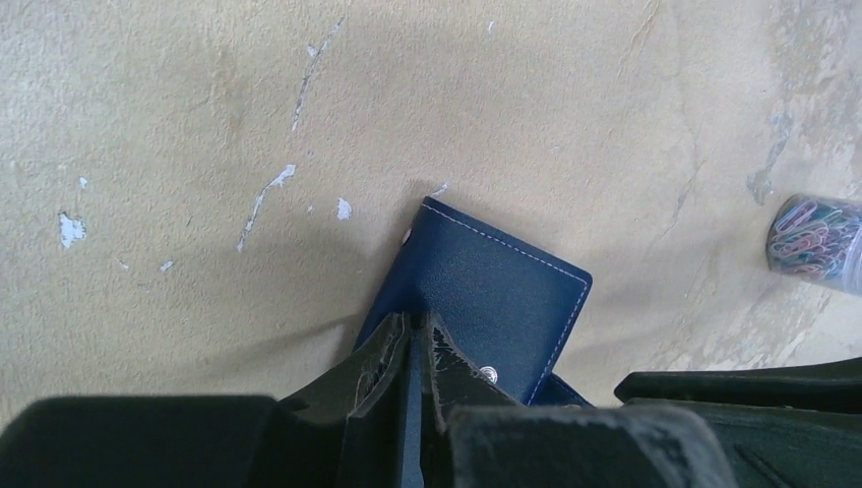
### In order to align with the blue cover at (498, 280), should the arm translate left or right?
For the blue cover at (498, 280), it's right.

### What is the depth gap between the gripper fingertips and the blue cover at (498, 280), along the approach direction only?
0.017 metres or so.

